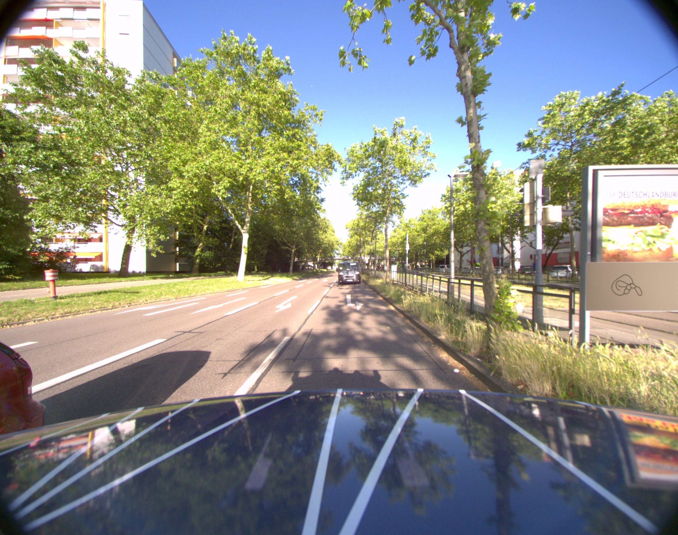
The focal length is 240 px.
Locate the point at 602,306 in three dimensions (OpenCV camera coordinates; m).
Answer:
(3.45, 0.47, 3.14)

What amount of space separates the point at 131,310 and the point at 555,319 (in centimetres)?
1564

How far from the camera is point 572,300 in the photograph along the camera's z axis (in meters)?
3.45

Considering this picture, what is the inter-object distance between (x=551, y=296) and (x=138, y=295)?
1681 cm

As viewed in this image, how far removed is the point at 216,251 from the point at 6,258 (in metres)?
25.2

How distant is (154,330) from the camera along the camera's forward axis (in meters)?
7.08

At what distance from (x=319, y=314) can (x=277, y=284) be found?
18017mm

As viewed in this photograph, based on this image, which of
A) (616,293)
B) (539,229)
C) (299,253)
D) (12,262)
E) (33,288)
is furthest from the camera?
(299,253)

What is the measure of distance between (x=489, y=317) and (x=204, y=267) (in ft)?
127

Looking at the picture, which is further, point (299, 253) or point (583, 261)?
point (299, 253)

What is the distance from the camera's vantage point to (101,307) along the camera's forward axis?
32.7 feet

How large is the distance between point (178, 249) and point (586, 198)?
50.0 metres

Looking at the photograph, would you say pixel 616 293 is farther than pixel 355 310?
No

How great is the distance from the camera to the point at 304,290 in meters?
18.4

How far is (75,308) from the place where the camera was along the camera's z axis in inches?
367

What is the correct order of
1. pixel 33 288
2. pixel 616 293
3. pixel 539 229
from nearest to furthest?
pixel 616 293 < pixel 539 229 < pixel 33 288

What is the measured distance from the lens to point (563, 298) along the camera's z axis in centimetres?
363

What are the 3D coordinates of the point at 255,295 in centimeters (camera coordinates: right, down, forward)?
(-547, 165, 1546)

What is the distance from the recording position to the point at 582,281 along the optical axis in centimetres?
332

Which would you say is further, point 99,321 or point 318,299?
point 318,299

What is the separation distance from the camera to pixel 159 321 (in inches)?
323

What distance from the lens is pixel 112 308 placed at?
33.3 ft

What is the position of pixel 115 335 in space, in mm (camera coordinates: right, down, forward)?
(-6207, 1812, 6562)
